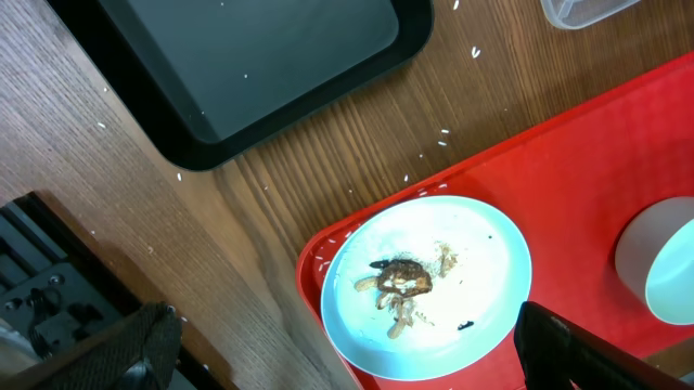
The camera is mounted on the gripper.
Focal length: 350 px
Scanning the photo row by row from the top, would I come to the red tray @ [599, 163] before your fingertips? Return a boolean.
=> True.
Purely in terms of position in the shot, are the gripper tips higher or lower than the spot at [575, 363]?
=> In the shot, the gripper tips appear higher than the spot at [575, 363].
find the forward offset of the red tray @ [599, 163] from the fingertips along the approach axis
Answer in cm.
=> Something like 21.3 cm.
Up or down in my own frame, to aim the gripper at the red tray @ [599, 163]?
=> In the gripper frame, pointing straight at the red tray @ [599, 163] requires the gripper to move down.
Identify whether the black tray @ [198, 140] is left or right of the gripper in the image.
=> Pretty sure it's left.
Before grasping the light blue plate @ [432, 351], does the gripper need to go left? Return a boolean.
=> False
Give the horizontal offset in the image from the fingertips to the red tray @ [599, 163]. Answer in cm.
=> Roughly 21.7 cm to the right for the red tray @ [599, 163].
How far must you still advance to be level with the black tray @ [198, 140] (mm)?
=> 172 mm in the pointing direction.
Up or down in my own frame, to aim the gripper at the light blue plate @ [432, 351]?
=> For pointing at the light blue plate @ [432, 351], the required vertical shift in gripper coordinates is down.
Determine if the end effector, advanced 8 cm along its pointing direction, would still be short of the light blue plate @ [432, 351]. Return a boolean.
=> True
